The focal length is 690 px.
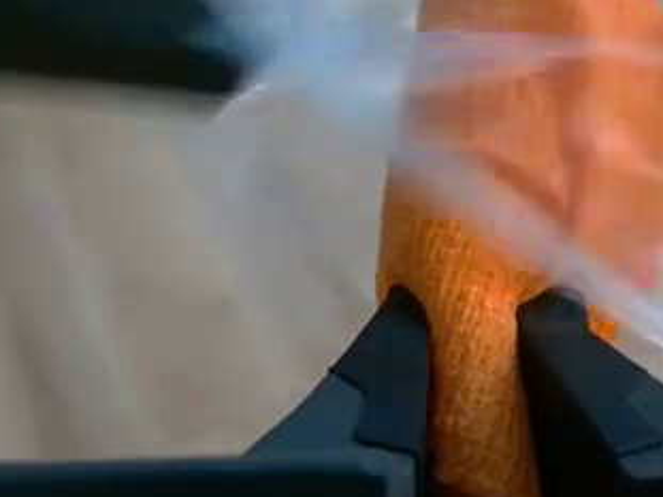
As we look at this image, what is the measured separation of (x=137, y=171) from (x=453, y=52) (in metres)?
0.235

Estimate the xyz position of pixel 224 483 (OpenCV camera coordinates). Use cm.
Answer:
(-0.5, 1.2, 3.7)

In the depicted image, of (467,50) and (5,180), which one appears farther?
(5,180)

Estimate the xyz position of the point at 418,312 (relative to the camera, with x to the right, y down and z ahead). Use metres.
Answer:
(0.012, 0.009, 0.094)

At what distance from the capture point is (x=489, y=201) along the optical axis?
9.1 cm

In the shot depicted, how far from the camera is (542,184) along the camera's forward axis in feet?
0.299

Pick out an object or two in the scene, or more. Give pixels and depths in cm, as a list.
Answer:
- soft orange woven bandage roll [531, 165]: 9.1 cm

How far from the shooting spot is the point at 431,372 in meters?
0.081

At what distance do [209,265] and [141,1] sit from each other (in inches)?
8.02

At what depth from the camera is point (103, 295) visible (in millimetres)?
285

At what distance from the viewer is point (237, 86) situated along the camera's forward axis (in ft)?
0.302

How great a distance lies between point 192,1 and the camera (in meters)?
0.086

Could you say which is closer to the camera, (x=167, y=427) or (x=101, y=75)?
(x=101, y=75)

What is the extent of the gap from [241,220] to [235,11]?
204 mm

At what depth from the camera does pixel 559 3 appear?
96mm

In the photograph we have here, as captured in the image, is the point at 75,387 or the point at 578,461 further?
the point at 75,387

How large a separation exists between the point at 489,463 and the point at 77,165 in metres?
0.280

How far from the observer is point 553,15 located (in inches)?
3.77
